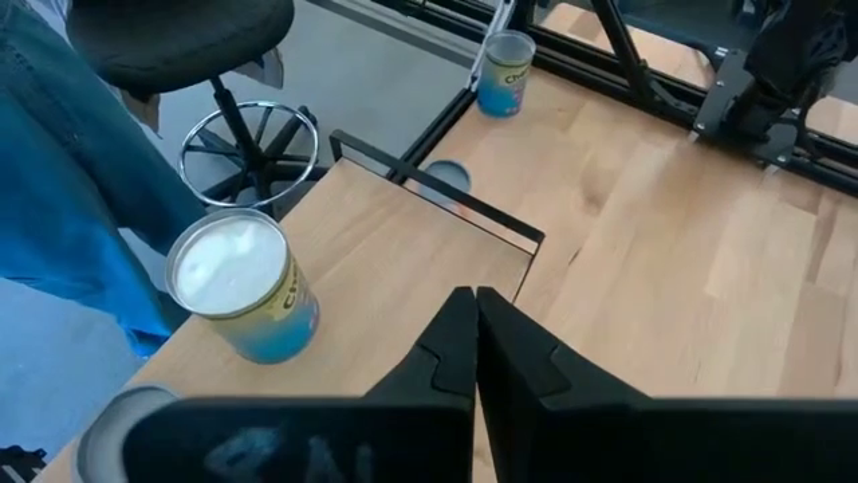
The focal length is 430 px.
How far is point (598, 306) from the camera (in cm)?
48.8
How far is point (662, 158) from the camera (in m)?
0.60
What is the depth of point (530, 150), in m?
0.60
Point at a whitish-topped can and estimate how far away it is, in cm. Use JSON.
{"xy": [236, 290], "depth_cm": 23.4}
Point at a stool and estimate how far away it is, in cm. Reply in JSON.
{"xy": [247, 149], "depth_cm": 135.8}
